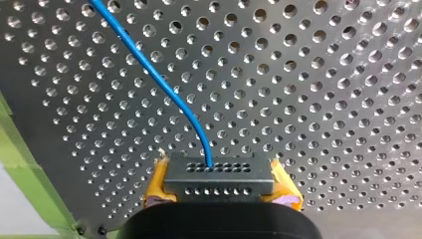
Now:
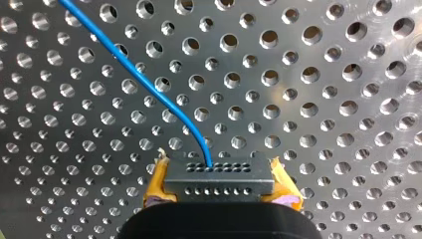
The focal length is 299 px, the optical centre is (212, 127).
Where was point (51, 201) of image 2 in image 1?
[75, 120]
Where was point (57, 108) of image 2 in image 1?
[78, 28]
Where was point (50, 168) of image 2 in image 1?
[73, 88]
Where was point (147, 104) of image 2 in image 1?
[156, 18]
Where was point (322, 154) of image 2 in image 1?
[301, 52]
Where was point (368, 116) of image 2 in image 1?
[336, 12]
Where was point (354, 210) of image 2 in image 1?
[328, 100]
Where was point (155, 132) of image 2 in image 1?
[163, 45]
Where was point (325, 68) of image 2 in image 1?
out of view
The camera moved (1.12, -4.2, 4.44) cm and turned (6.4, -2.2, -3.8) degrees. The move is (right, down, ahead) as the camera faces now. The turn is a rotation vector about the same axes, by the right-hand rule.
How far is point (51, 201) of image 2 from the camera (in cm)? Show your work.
Match in image 1: (75, 120)
Lens distortion: small
Without the rotation = (75, 120) rotated by (-6.4, 2.2, 3.8) degrees = (88, 145)
Shift in y = 145 - 201 = -56 px
Pixels from centre = 145 - 127 = 18 px
Depth = (focal length * move down - pixels from centre * move ahead) / shift = (299 * (-4.2) - 18 * 4.44) / (-56) = (-1255.8 - 79.92) / (-56) = -1335.72 / (-56) = 23.9 cm
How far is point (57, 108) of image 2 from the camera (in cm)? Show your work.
Match in image 1: (78, 28)
Lens distortion: small
Without the rotation = (78, 28) rotated by (-6.4, 2.2, 3.8) degrees = (101, 57)
Shift in y = 57 - 108 = -51 px
Pixels from centre = 57 - 127 = -70 px
Depth = (focal length * move down - pixels from centre * move ahead) / shift = (299 * (-4.2) - (-70) * 4.44) / (-51) = (-1255.8 - (-310.8)) / (-51) = -945 / (-51) = 18.5 cm
